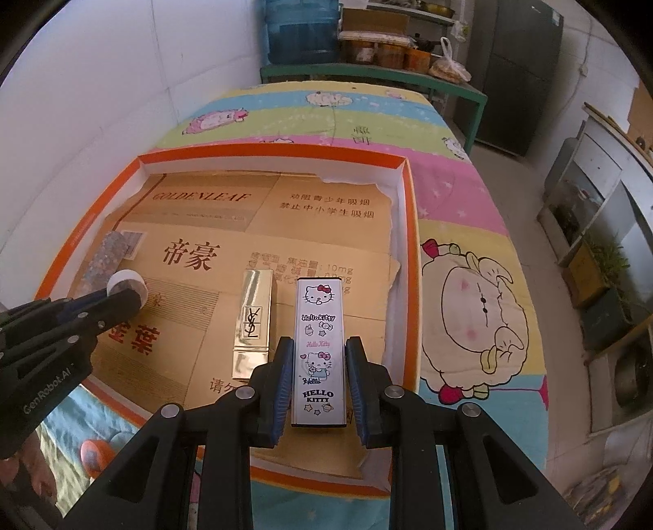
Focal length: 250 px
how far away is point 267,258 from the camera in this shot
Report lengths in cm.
16.1 cm.

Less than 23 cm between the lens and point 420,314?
Yes.

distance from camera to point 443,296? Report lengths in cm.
15.3 cm.

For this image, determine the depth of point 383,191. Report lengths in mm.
199 mm.

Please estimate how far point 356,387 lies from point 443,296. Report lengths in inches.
3.8 in.

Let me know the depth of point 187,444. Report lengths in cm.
6.0 cm.

